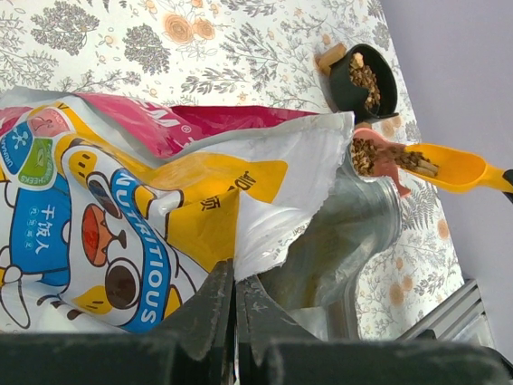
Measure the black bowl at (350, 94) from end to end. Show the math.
Real size ≈ 12.1 cm
Edges: (351, 48), (372, 121)
Size in the image = √((372 - 351)² + (121 - 48)²) = 76 px
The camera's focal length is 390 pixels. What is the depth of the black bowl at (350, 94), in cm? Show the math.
Depth = focal length · real size / size in the image = 390 · 12.1 / 76 = 62.1 cm
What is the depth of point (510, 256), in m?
0.76
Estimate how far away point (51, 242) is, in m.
0.20
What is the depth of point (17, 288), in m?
0.20
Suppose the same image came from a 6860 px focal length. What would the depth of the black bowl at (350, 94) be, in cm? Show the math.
Depth = focal length · real size / size in the image = 6860 · 12.1 / 76 = 1092.2 cm
